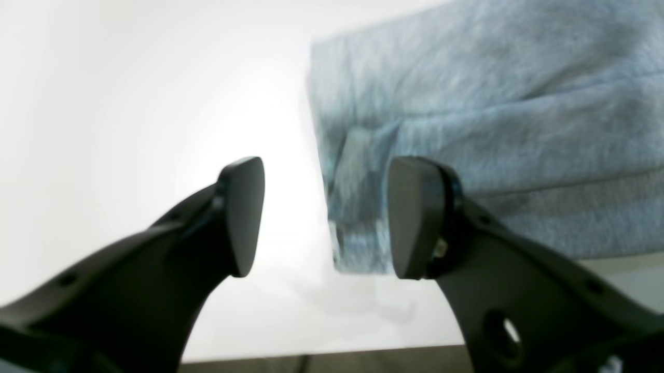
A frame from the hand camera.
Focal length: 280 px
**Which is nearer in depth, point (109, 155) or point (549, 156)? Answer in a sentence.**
The nearer one is point (549, 156).

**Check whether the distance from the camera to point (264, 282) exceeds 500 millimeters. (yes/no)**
no

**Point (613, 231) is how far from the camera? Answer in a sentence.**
It's roughly 174 millimeters from the lens.

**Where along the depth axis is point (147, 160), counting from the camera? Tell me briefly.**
Maybe 229 millimeters.

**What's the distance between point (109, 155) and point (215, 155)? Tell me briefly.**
Roughly 97 millimeters in a straight line.

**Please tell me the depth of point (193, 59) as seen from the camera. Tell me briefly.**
Somewhere near 208 millimeters.

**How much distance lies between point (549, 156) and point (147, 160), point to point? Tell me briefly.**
Estimated: 291 millimeters.

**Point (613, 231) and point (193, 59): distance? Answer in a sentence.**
The distance is about 308 millimeters.

